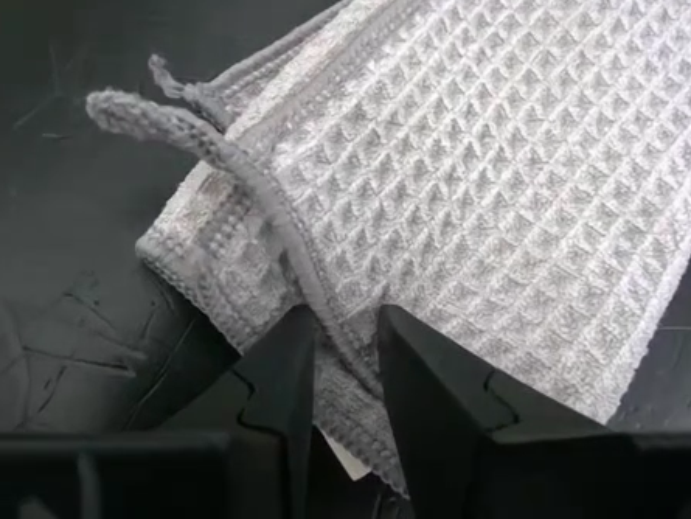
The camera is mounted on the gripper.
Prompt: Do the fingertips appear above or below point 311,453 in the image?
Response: The fingertips appear above point 311,453 in the image.

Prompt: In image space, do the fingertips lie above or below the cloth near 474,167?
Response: In the image, the fingertips are below the cloth near 474,167.

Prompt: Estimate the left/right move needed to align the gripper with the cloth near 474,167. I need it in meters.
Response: Lining my fingers up with the cloth near 474,167 takes a sideways move of 0.036 meters to the right.

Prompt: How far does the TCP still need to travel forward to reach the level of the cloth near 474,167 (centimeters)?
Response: The cloth near 474,167 lies ahead of the gripper tips, along the gripper axis, by 3.5 centimeters.

